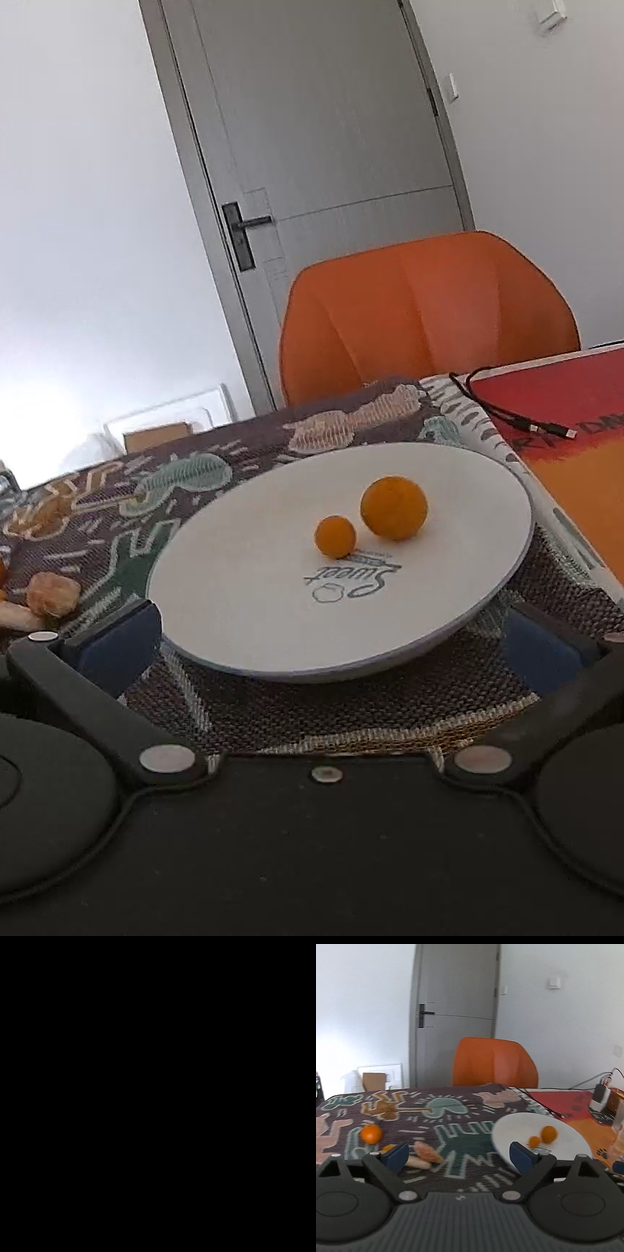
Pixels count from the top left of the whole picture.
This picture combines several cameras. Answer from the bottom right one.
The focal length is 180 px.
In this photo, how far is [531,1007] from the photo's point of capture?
1.206 metres

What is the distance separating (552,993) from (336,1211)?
4.415ft

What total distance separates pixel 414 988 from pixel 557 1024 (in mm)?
1261

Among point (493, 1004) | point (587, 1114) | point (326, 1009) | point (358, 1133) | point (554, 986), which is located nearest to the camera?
point (358, 1133)

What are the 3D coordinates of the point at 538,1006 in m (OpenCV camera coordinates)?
(0.520, -0.684, 1.126)

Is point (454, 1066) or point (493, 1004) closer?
point (454, 1066)

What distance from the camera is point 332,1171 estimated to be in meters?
0.067

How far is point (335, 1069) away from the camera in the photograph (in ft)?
4.527

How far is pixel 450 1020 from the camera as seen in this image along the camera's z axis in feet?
5.276

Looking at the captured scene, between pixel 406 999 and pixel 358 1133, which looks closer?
pixel 358 1133

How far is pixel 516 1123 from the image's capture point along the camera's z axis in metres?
0.369

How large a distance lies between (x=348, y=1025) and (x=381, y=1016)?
351 mm

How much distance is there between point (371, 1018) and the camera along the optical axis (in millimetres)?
1337

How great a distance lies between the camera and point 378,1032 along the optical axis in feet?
4.647

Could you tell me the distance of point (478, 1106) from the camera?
474mm

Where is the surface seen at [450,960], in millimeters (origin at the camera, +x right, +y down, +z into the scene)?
(-169, -1354, 1335)

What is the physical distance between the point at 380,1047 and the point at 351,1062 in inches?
12.97
